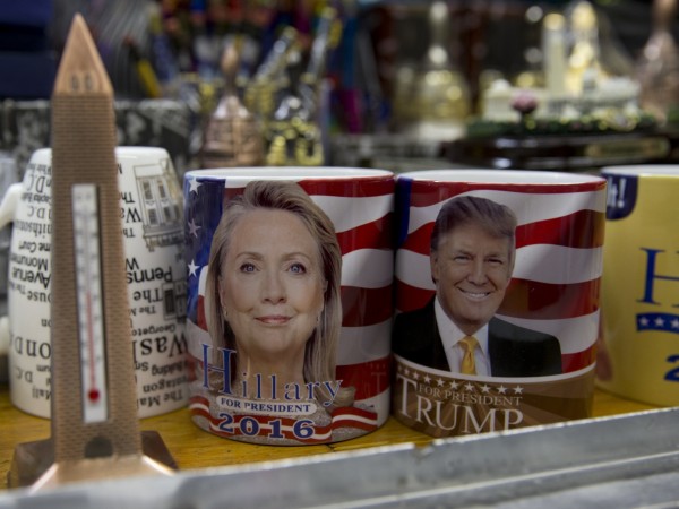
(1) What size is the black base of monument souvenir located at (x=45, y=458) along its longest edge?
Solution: around 5.6 centimetres
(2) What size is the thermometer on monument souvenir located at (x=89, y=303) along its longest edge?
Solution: around 7.5 centimetres
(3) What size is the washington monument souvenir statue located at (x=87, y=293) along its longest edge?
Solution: around 14.7 centimetres
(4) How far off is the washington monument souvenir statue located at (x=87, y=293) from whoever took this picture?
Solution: around 37.8 centimetres
